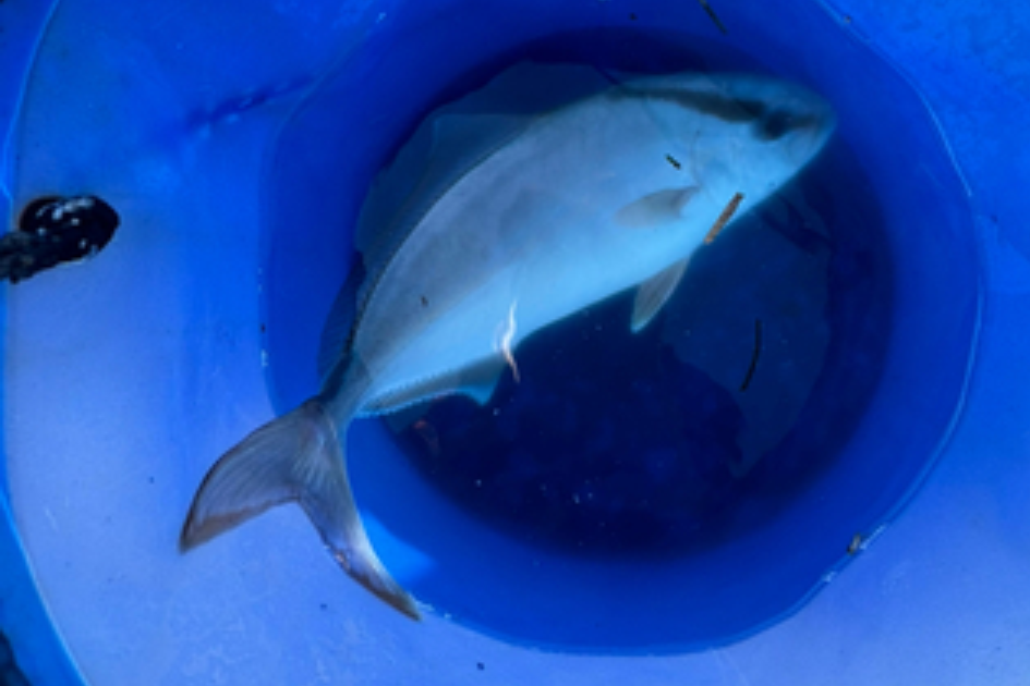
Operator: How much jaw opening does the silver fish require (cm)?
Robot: 8 cm.
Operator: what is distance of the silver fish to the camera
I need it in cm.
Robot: 45 cm.
